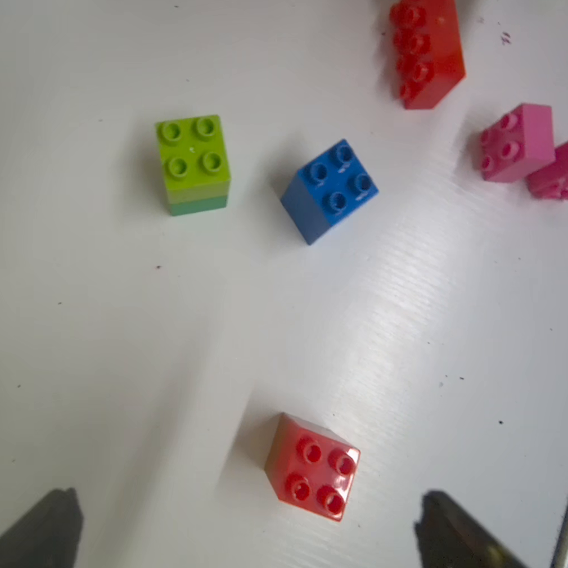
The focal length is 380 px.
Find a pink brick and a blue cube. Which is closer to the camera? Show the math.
Pink brick: at (517, 142), depth ≈ 21.8 cm
Blue cube: at (330, 189), depth ≈ 18.8 cm
Comparison: 18.8 < 21.8
Closer: blue cube
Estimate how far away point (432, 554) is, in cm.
8.7
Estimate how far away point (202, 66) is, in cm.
22.5
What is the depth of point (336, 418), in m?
0.214
